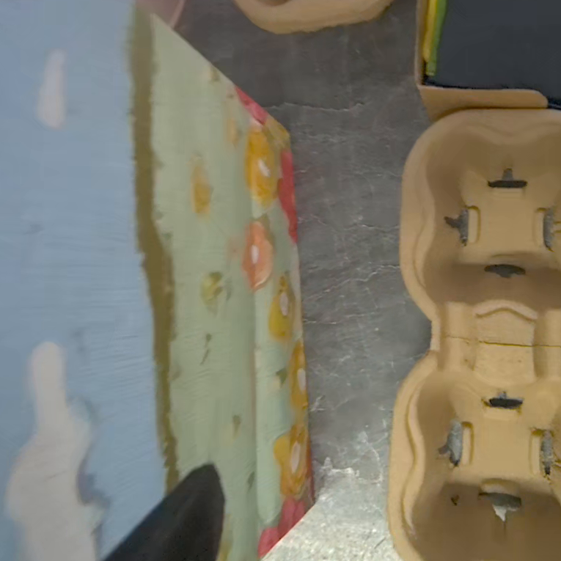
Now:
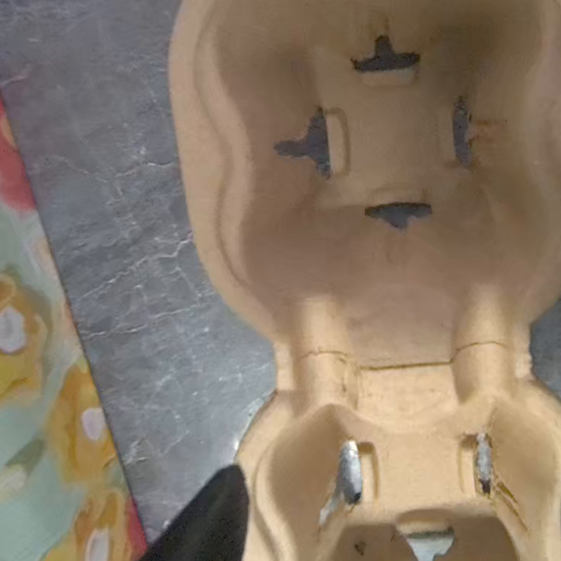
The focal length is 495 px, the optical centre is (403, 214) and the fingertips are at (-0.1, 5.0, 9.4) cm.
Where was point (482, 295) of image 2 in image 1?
[553, 317]
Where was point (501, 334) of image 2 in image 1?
out of view
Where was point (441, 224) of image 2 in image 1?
[531, 278]
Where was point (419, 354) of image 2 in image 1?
[514, 339]
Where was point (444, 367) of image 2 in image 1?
[528, 348]
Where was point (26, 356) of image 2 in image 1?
[286, 321]
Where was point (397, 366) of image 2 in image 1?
[501, 343]
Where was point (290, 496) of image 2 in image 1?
[426, 420]
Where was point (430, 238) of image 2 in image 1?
[524, 283]
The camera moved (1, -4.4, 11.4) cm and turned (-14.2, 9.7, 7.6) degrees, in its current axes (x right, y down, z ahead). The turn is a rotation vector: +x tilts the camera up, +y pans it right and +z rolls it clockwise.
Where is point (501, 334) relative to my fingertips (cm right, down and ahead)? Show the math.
Same point in image 1: out of view, so can't triangulate
Estimated depth ≈ 13.3 cm
Right of the camera ≈ 2.6 cm
Down from the camera ≈ 3.0 cm
From the fingertips = (right, down, depth) − fingertips = (2.6, 3.0, 13.3) − (-0.1, 5.0, 9.4) = (2.7, -2.0, 3.9) cm
Would closing now pinch that exact spot? no
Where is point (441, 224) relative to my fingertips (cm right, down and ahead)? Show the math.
Same point in image 1: (531, 278)
Lens distortion: small
With the camera's turn undone = (531, 278) rotated by (14.2, -9.7, -7.6) degrees = (444, 143)
Parallax in y = 143 − 224 = -81 px
Pixels from centre = 143 − 214 = -71 px
Depth = (focal length × move down − pixels from centre × move ahead) ÷ parallax = (495 × (-4.4) − (-71) × 11.4) ÷ (-81) = (-2178 − (-809.4)) ÷ (-81) = -1368.6 ÷ (-81) = 16.9 cm
Right of the camera = (x − centre x) × depth ÷ focal length = (441 − 403) × 16.9 ÷ 495 = 1.3 cm
Down from the camera = (y − centre y) × depth ÷ focal length = (224 − 214) × 16.9 ÷ 495 = 0.3 cm
From the fingertips = (right, down, depth) − fingertips = (1.3, 0.3, 16.9) − (-0.1, 5.0, 9.4) = (1.4, -4.7, 7.5) cm
Would closing now pinch that exact spot? no
